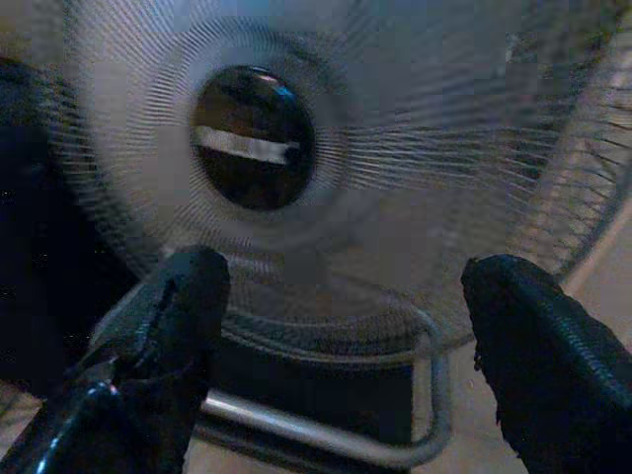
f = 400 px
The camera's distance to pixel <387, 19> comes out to 18.7 centimetres.
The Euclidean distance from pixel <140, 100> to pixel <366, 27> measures 15.7 centimetres.
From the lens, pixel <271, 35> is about 21.2 centimetres away.
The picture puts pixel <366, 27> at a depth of 19.2 centimetres.
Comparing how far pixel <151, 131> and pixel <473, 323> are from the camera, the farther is pixel <151, 131>.
